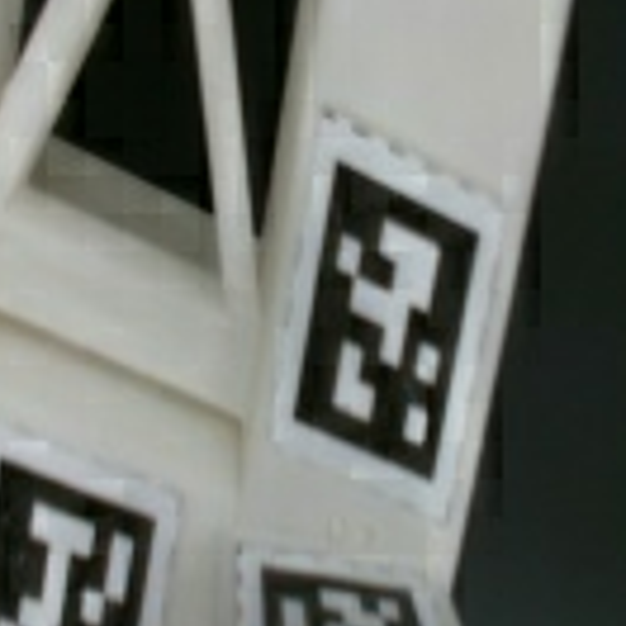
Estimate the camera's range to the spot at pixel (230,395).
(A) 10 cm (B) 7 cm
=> A
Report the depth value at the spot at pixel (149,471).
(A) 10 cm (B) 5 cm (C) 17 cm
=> A
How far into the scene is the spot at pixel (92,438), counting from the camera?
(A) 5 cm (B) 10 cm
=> B
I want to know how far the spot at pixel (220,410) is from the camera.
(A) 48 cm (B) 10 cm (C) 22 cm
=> B
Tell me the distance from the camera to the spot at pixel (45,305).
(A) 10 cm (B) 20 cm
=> A
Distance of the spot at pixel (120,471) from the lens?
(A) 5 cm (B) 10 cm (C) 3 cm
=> B
